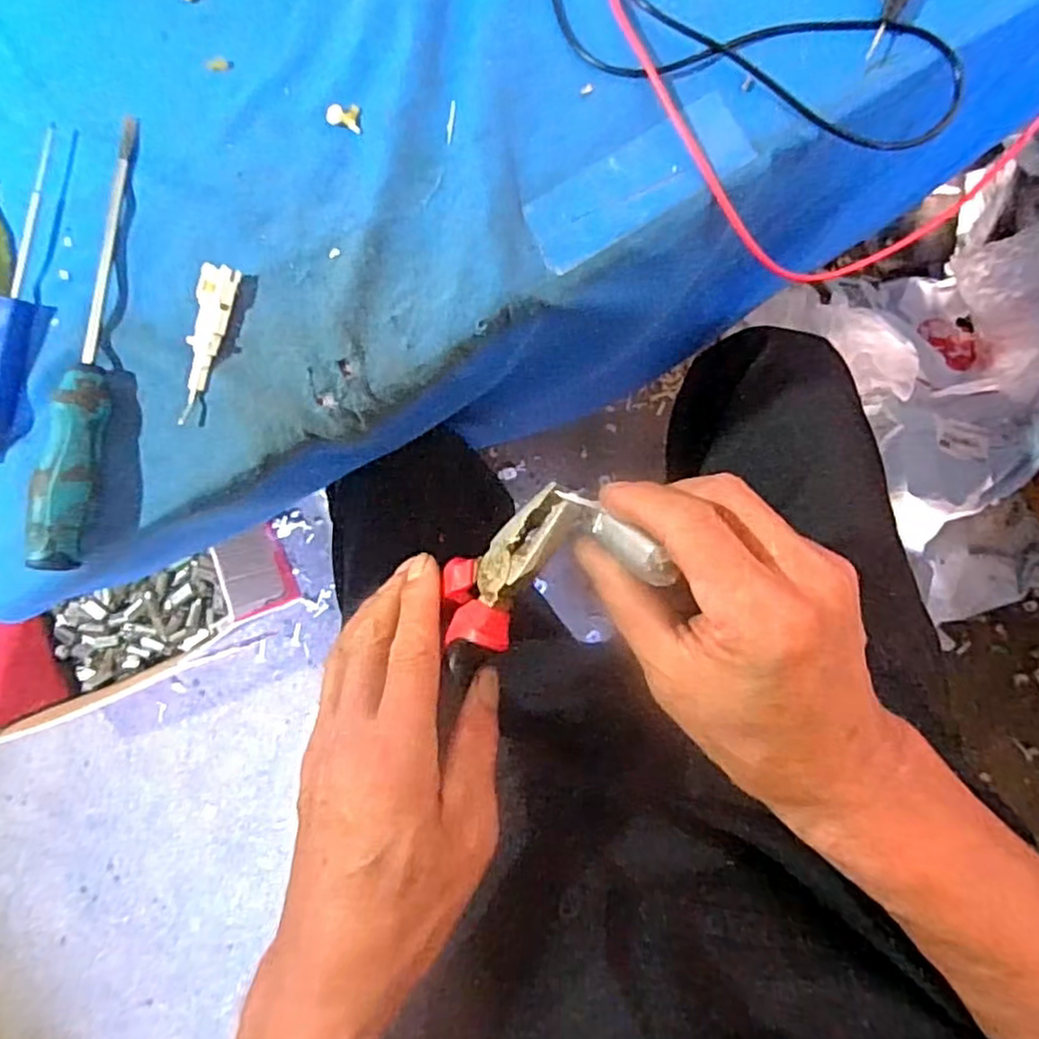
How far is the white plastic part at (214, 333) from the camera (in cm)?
37.2
